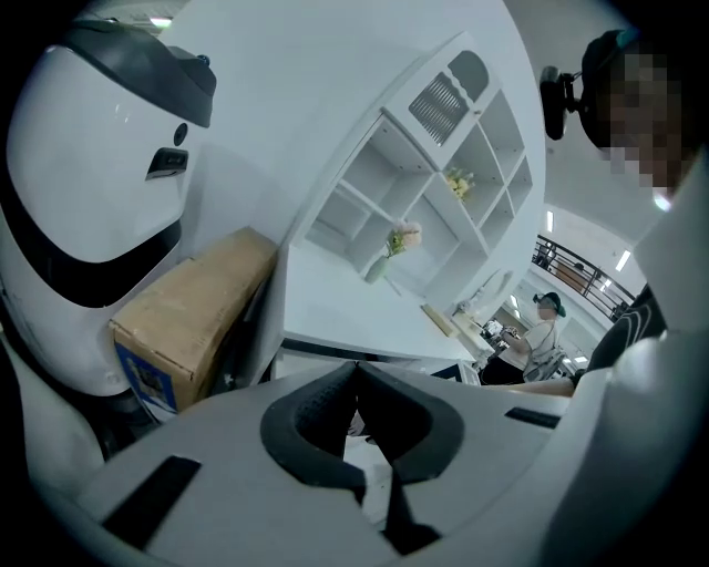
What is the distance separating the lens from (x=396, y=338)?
1.423 ft

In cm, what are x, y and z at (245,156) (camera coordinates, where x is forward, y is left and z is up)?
(50.3, 44.1, 51.0)

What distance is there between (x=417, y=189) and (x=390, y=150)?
0.203 m

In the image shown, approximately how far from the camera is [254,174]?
0.554m

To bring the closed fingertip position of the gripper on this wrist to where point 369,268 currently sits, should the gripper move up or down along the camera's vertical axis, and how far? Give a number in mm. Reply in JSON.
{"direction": "up", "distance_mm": 118}

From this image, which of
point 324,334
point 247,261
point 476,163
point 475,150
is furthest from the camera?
point 476,163

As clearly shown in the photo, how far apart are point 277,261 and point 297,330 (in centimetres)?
44.6

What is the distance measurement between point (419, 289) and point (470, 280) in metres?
0.375

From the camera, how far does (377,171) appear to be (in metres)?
0.684

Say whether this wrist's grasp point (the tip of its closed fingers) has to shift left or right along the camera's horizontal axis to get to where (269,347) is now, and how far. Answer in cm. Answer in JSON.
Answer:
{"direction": "left", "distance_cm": 16.7}

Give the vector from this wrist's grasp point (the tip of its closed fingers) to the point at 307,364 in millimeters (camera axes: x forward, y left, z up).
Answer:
(241, 117, -132)

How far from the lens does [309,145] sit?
56.2cm

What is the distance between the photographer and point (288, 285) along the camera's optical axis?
13.36 inches

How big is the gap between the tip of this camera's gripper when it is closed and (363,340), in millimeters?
236

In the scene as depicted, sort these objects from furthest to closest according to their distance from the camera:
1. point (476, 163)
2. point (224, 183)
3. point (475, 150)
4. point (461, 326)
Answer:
point (461, 326)
point (476, 163)
point (475, 150)
point (224, 183)

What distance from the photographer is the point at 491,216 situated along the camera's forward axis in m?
0.922

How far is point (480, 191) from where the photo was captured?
2.499ft

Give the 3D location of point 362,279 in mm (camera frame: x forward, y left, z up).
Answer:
(700, -31, 17)

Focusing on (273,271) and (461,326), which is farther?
(461,326)

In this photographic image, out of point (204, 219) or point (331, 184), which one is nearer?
point (331, 184)

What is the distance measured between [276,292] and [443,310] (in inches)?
42.79

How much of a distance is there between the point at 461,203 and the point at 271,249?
0.845 m

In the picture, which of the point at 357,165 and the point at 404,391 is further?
the point at 357,165

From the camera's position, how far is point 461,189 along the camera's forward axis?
605 mm

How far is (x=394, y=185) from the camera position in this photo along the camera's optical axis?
709 mm

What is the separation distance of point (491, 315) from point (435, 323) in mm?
1911

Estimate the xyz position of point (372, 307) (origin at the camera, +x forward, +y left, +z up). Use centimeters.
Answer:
(51.8, -5.5, -7.5)
